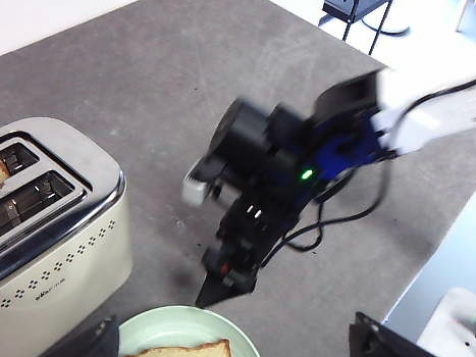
(1) If the camera wanted to lean toward the toaster, which way would it lean, left or right?
Solution: Left
(2) If one arm comes in from the left edge of the photo and another from the right, which arm is nearer to the toaster, left or right?
Solution: Left
